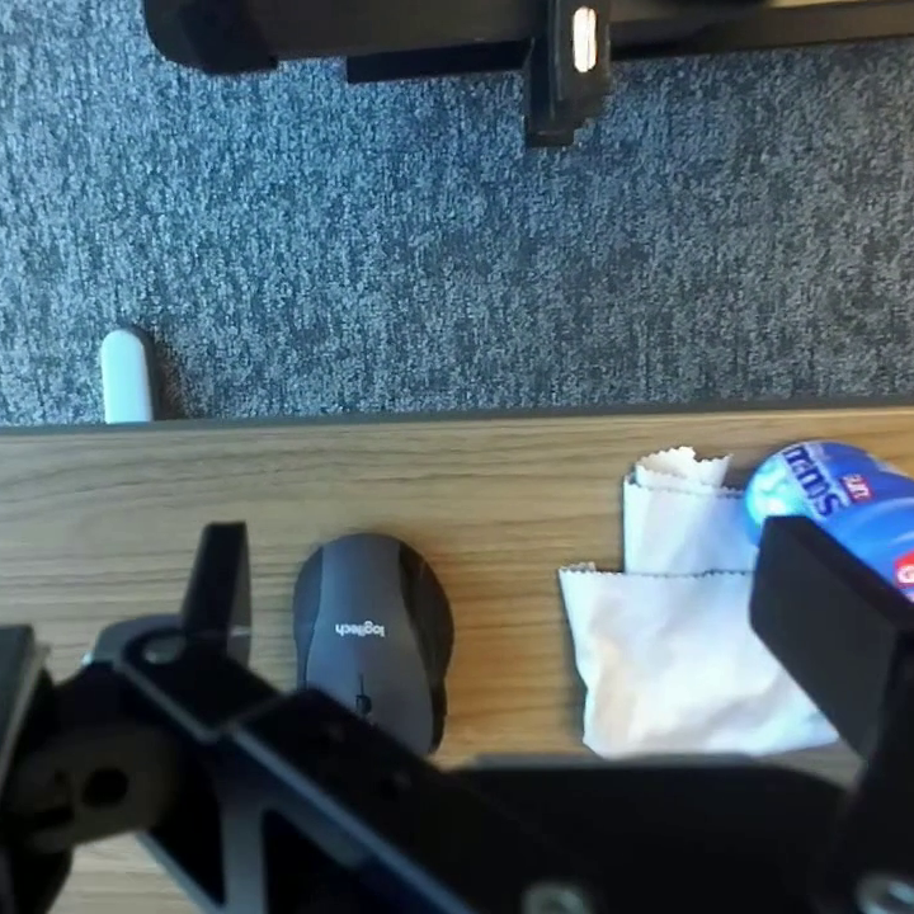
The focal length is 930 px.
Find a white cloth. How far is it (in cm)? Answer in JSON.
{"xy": [691, 689], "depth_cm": 38.7}
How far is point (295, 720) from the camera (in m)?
0.094
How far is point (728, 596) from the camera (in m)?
0.379
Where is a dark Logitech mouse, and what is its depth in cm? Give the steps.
Location: (370, 598)
Edge pixels: (294, 633), (451, 648)
Apparent span = sqrt((451 - 294)^2 + (648 - 633)^2) = 158 px
Physical span: about 6.6 cm
Distance from the camera = focal length * physical span / apparent span = 930 * 6.6 / 158 = 38.8 cm
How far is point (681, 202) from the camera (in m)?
1.024
